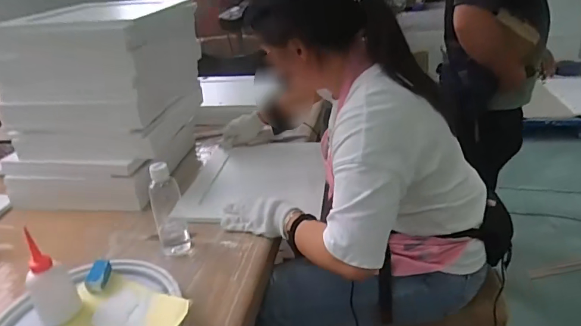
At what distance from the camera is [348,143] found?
2.258ft

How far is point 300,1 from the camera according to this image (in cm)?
73.0

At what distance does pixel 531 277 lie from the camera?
1.85 m

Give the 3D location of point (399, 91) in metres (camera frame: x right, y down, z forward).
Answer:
(0.182, -0.120, 0.699)

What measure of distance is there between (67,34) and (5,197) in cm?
48.6

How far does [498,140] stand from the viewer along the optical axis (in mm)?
1575

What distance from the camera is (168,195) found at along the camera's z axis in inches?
31.38

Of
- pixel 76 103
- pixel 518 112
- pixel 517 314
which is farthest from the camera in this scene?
pixel 517 314

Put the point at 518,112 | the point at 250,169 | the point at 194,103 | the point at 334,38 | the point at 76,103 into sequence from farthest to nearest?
the point at 518,112, the point at 194,103, the point at 250,169, the point at 76,103, the point at 334,38

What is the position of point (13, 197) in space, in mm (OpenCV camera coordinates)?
(-673, 83, 1014)

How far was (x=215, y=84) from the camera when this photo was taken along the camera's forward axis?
178.2 cm

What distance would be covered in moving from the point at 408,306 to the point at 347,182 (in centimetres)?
33.4

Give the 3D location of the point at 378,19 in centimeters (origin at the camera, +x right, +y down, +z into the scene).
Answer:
(14.9, -24.2, 70.3)

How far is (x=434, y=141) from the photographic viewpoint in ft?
2.39

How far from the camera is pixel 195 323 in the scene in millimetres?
646

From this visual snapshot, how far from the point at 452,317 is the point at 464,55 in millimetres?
790

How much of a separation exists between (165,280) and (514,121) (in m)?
1.47

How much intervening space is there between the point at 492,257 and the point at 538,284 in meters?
1.21

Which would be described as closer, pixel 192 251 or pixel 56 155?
pixel 192 251

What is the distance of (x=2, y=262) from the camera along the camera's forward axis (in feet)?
2.95

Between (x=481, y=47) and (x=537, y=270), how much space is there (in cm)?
116.2

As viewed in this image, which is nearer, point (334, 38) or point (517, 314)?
point (334, 38)

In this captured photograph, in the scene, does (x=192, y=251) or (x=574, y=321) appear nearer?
(x=192, y=251)
